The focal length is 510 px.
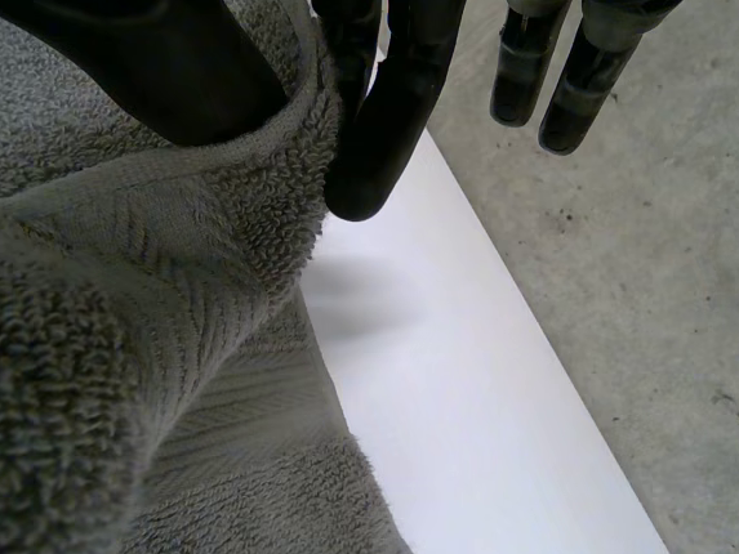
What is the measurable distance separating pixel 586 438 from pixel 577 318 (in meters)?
0.112

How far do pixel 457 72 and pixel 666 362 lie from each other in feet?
1.168

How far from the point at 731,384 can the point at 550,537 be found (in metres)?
0.242

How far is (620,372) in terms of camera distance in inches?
18.87

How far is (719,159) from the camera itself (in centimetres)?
43.1

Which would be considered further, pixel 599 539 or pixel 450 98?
pixel 450 98

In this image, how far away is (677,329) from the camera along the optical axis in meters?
0.454

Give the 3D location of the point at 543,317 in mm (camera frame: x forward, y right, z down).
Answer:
(514, 175, 41)

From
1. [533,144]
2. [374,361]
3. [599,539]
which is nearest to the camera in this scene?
[374,361]

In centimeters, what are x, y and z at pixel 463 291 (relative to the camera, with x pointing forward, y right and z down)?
(40.1, 7.4, 1.1)

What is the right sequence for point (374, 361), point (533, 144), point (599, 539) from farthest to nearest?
point (533, 144) > point (599, 539) > point (374, 361)

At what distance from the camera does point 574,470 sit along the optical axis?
39.5 centimetres

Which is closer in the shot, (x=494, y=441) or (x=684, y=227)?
(x=494, y=441)

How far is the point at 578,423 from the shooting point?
455mm

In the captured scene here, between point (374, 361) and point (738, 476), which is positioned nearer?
point (374, 361)

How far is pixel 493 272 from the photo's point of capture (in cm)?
48.5

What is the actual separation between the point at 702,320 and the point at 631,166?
14.9 cm

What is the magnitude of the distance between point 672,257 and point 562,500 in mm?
241

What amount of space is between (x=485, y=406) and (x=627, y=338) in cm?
21.9

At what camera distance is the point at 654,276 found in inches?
18.16

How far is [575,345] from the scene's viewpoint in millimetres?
499

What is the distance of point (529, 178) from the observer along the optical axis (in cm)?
51.5

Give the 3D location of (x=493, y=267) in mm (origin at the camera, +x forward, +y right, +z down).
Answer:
(495, 120, -10)
